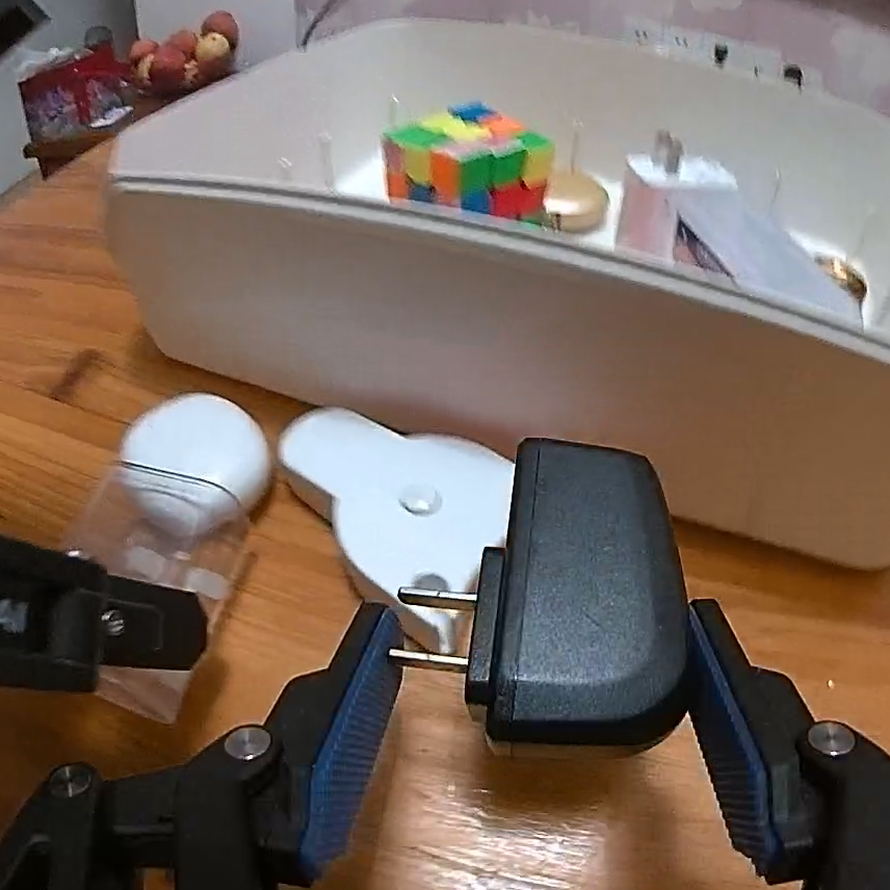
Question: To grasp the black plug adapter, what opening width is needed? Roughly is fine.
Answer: roughly 34 millimeters

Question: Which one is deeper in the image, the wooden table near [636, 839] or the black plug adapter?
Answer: The wooden table is further away.

